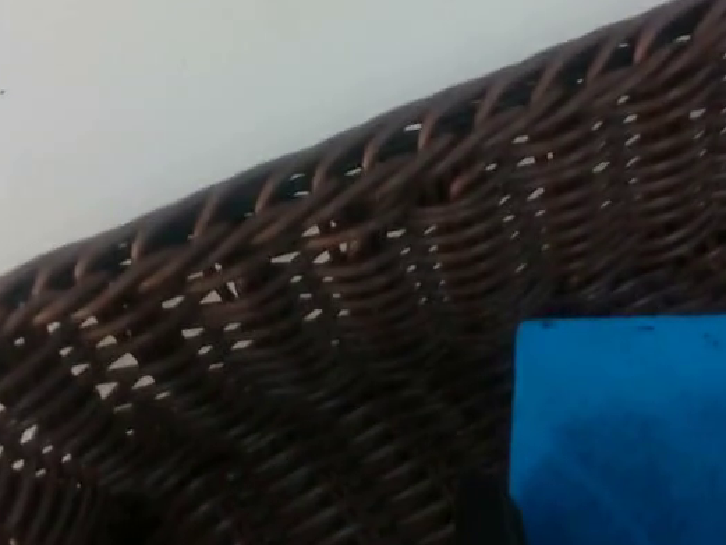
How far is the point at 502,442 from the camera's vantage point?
196 millimetres

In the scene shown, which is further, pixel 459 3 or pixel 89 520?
pixel 459 3

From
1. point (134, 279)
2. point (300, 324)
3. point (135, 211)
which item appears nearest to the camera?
point (134, 279)

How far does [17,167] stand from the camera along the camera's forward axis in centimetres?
25.4

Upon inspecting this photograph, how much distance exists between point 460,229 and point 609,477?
0.248 feet

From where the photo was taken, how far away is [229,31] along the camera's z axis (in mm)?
267

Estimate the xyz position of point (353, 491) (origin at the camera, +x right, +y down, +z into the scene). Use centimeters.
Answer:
(-0.2, 5.0, 19.4)

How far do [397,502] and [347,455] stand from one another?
0.62 inches

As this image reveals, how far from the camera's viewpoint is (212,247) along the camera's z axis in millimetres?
163

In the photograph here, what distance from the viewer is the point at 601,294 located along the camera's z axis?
0.208m

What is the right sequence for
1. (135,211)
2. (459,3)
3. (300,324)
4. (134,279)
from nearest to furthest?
(134,279), (300,324), (135,211), (459,3)

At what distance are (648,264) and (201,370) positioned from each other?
111 millimetres

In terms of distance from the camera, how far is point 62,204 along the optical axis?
0.811 ft

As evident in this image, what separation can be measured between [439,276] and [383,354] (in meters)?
0.025

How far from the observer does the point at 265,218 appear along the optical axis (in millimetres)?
163

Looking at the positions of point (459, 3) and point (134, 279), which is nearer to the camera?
point (134, 279)

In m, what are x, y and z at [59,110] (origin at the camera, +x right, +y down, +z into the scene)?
(-0.091, -0.048, 0.260)

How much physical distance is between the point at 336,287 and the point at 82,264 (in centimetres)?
5.0

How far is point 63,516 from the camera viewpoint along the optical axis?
0.179m

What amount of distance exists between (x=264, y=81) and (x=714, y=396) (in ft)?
0.582

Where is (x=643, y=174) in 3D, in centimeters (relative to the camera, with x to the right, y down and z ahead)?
(6.2, -2.2, 19.0)

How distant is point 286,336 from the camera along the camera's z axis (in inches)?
7.28

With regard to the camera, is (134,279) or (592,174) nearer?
(134,279)
